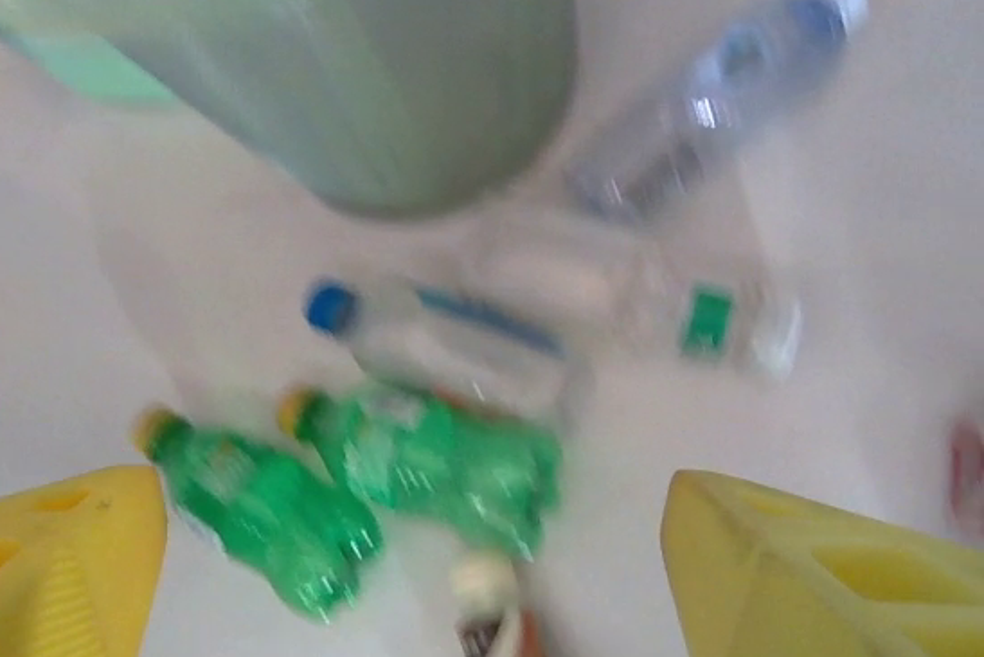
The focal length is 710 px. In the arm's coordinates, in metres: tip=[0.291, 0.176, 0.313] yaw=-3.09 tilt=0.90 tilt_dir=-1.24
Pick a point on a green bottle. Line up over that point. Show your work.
Green bottle: at (294, 528)
Where the gripper would land: (599, 530)
Gap right in the picture ≈ -0.144 m
Gap up in the picture ≈ -0.001 m
Picture right, in the arm's axes = (cos(yaw), sin(yaw)) = (cos(-3.09), sin(-3.09)) = (-0.999, -0.052)
Picture up, in the arm's axes = (-sin(yaw), cos(yaw)) = (0.052, -0.999)
Move = gap right * picture right + gap up * picture up = -0.144 * (-0.999, -0.052) + (-0.001) * (0.052, -0.999) = (0.144, 0.008) m
New position = tip + move = (0.291, 0.176) + (0.144, 0.008) = (0.435, 0.184) m
Distance to move = sqrt(0.144^2 + 0.008^2) = 0.144 m
Lined up to begin with (within 0.02 m)? 0.144 >= 0.02, so no
